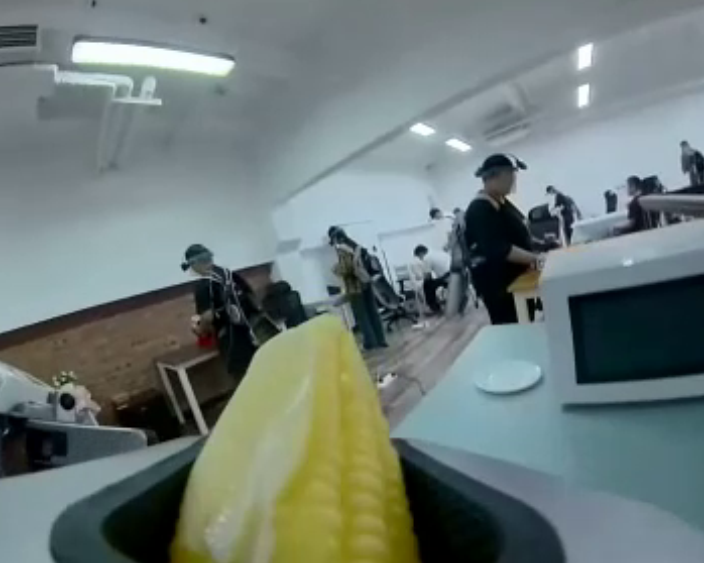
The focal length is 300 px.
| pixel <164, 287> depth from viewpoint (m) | 2.76 |
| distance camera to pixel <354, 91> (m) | 2.65 |
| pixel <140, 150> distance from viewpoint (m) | 2.69 |
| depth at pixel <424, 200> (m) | 6.96 |
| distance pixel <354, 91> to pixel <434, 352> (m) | 2.66 |
